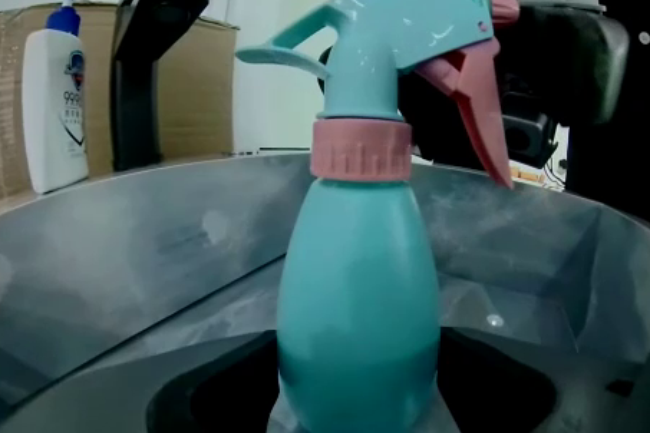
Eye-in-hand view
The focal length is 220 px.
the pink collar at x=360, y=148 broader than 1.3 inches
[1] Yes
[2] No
2
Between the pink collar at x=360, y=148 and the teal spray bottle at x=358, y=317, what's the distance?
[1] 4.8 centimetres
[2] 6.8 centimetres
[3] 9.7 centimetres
1
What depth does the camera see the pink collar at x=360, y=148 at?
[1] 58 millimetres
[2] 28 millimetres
1
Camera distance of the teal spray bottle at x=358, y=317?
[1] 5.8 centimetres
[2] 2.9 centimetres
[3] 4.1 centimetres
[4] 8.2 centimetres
1
